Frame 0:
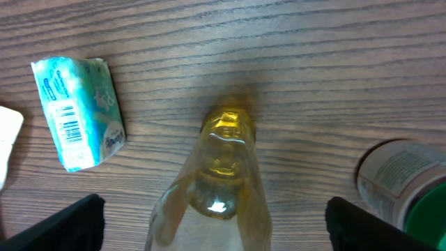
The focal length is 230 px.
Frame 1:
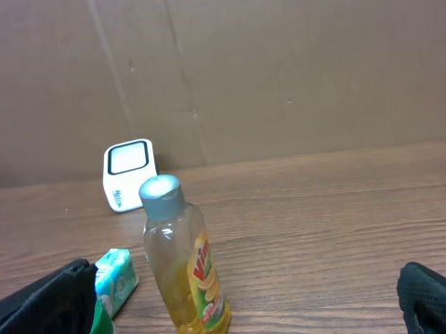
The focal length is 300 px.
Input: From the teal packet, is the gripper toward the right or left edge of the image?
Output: right
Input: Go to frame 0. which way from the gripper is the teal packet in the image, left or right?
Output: left
